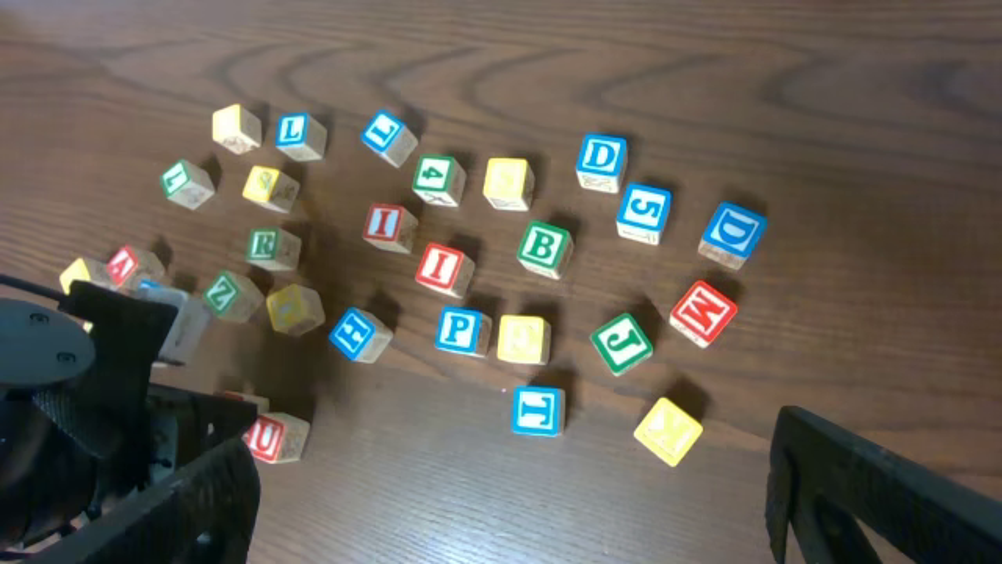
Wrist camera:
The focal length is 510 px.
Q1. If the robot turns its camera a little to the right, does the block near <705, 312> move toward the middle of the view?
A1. Yes

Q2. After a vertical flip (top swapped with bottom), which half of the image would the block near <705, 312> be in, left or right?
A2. Right

